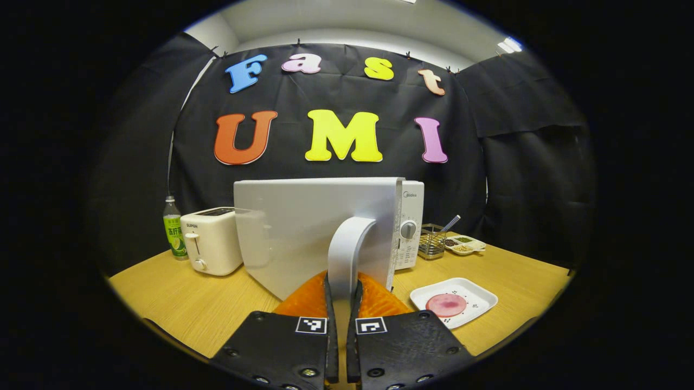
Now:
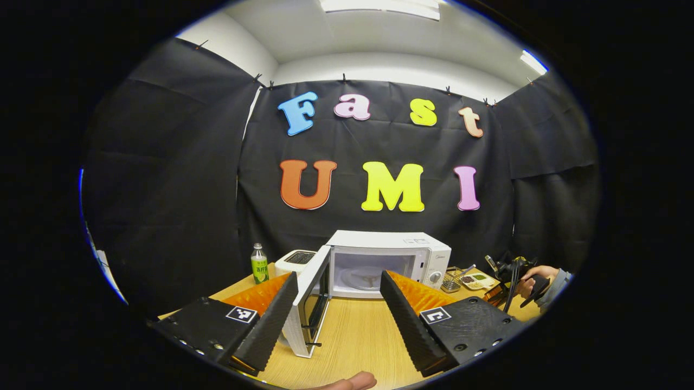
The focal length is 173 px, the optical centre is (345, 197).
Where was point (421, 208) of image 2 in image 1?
[378, 158]
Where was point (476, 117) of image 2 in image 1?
[437, 78]
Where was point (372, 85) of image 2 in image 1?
[326, 46]
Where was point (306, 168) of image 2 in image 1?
[243, 120]
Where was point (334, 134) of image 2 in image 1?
[279, 86]
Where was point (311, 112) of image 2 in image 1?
[257, 71]
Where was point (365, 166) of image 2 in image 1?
[311, 113]
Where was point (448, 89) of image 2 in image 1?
[407, 54]
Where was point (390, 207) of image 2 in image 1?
[341, 156]
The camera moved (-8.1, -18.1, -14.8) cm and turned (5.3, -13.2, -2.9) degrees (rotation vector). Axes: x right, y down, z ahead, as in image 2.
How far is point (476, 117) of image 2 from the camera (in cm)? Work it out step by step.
Match in image 1: (437, 78)
Lens distortion: too large to triangulate
Estimated depth ≈ 85.5 cm
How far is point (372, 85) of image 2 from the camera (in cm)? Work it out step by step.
Match in image 1: (326, 46)
Lens distortion: too large to triangulate
Estimated depth ≈ 92.6 cm
